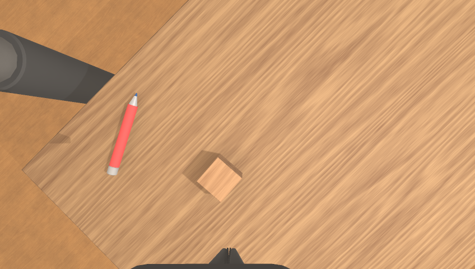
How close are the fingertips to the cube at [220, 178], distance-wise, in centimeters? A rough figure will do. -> ~23 centimeters
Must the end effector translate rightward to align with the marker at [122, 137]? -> no
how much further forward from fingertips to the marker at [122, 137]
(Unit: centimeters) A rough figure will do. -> ~26 centimeters
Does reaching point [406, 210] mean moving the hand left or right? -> right
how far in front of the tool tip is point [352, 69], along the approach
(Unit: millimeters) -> ~279 millimeters
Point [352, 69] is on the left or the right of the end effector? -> right
